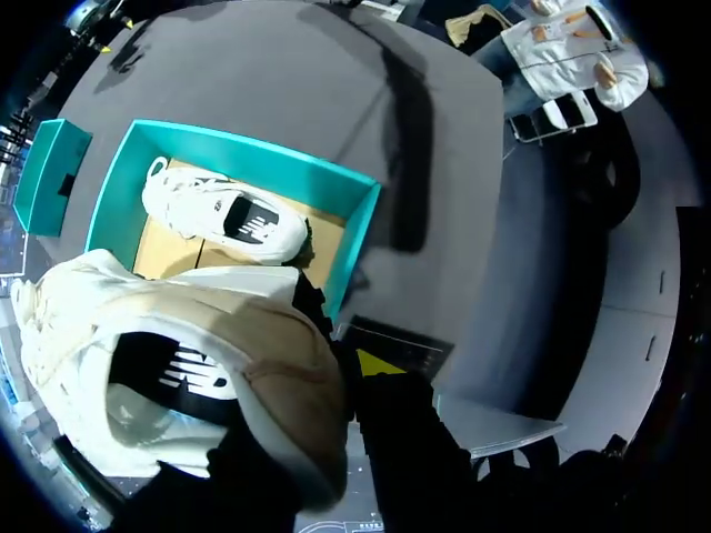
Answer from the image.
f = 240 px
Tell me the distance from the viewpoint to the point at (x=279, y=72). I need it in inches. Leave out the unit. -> 13.8
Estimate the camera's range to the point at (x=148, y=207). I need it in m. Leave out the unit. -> 0.257
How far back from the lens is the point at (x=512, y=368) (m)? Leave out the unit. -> 1.306
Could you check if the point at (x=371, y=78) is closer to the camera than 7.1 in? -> No.
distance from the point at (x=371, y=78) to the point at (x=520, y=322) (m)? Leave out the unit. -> 1.714
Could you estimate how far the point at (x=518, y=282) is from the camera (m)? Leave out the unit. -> 1.296
